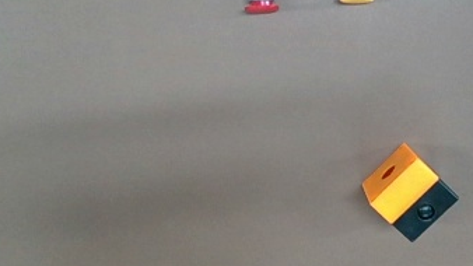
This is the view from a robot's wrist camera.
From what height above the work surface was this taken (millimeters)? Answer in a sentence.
It's 629 mm up.

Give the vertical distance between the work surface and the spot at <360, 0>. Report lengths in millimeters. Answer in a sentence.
It's 23 mm up.

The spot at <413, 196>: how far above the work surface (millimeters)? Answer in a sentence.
Its height is 73 mm.

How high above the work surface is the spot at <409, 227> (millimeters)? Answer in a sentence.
It's 73 mm up.

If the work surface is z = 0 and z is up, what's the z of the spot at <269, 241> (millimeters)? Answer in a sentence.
It's 0 mm up.

